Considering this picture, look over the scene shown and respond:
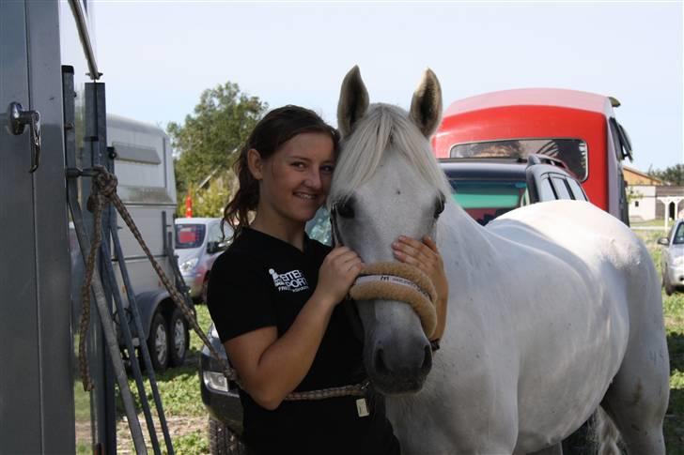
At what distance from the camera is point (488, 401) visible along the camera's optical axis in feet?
8.27

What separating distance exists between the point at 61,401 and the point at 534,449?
221 centimetres

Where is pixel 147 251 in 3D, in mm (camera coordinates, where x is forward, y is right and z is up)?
(1939, -478, -60)

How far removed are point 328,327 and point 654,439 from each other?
253 cm

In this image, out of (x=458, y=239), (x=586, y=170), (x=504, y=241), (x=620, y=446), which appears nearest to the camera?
(x=458, y=239)

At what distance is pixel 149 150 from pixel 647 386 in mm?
7386

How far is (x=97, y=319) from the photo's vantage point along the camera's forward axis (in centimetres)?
221

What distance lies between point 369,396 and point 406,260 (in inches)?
18.6

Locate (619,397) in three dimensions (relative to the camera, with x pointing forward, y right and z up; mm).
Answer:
(3926, 1378, -844)

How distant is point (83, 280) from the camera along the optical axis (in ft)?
6.27

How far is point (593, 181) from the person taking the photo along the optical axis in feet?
38.0

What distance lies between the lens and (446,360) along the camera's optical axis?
2.46 meters

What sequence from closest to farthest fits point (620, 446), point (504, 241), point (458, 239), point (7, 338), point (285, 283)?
point (7, 338) < point (285, 283) < point (458, 239) < point (504, 241) < point (620, 446)

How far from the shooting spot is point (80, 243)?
1687 millimetres

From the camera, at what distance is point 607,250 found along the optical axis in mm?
3898

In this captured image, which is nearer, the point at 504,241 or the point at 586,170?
the point at 504,241

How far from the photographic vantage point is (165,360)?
976 centimetres

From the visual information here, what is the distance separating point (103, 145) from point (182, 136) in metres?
51.3

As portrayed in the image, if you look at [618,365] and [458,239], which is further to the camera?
[618,365]

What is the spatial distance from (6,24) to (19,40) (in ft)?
0.12

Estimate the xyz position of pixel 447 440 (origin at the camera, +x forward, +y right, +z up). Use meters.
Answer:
(2.55, 0.34, -0.69)

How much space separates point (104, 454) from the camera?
2168 mm

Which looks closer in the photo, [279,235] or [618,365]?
[279,235]
